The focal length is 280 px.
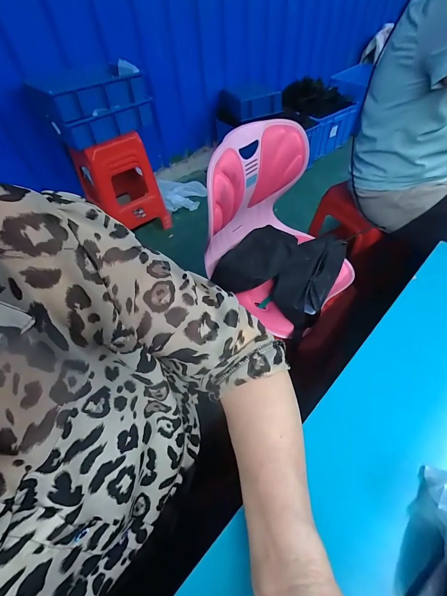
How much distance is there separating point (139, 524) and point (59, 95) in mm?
1390

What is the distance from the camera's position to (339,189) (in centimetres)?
108.1

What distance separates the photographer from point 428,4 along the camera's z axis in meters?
0.615

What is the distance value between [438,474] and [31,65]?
180.8cm

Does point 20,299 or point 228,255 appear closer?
point 20,299

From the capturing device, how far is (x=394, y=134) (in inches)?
31.23

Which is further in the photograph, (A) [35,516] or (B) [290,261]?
(B) [290,261]

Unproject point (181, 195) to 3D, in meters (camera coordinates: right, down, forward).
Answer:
(-0.277, -0.675, 1.863)

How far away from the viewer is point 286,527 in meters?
0.195

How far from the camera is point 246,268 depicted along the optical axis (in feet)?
2.184

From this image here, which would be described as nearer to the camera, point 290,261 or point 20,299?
point 20,299

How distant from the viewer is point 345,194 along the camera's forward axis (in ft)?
3.497

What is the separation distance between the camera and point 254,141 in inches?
23.12

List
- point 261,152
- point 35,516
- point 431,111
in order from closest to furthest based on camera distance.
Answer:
1. point 35,516
2. point 261,152
3. point 431,111

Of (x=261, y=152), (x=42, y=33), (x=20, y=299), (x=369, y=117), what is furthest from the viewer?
(x=42, y=33)

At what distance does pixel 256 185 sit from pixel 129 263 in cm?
55.7

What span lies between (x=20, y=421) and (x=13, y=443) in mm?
12

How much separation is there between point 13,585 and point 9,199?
10.62 inches

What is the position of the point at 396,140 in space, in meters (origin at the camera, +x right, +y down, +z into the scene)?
(0.486, -0.441, 0.796)

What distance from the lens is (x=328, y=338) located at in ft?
2.097

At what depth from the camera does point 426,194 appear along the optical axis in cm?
81.8

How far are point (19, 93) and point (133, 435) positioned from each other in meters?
1.603

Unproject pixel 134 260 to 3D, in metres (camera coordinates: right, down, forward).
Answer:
(-0.068, -0.029, 0.216)
